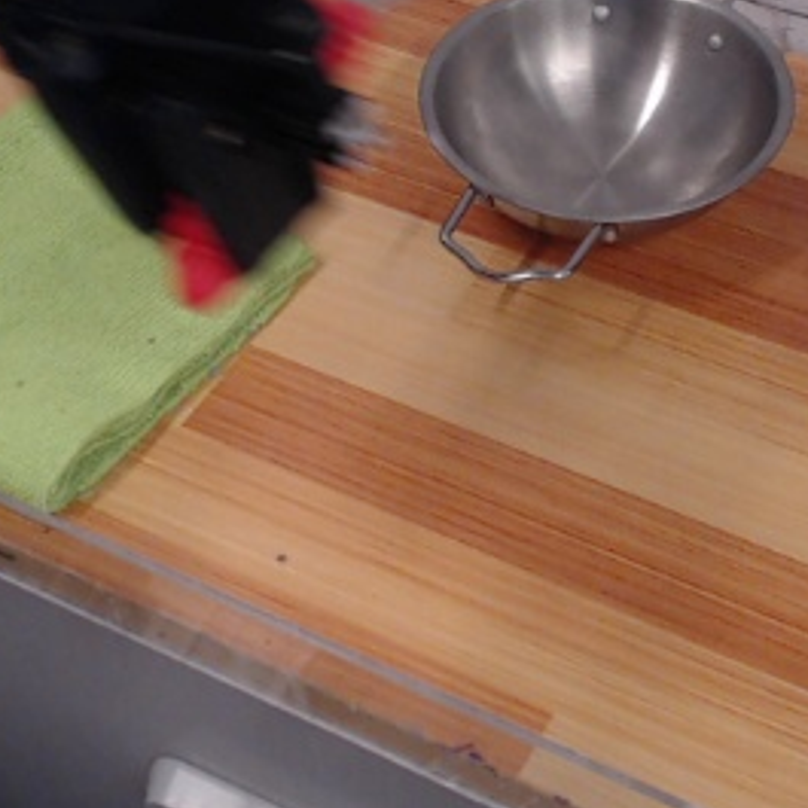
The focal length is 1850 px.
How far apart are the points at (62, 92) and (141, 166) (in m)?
0.029
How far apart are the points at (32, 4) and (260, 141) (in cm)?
5.0
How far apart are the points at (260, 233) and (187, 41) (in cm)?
5.1
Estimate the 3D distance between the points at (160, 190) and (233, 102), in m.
0.057
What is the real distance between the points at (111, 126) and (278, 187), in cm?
3.6
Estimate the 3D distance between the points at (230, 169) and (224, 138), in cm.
0.7
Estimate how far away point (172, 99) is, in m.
0.340
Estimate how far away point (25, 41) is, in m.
0.362
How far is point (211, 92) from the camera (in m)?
0.338
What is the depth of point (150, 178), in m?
0.390
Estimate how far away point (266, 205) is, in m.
0.374
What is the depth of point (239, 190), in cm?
35.3
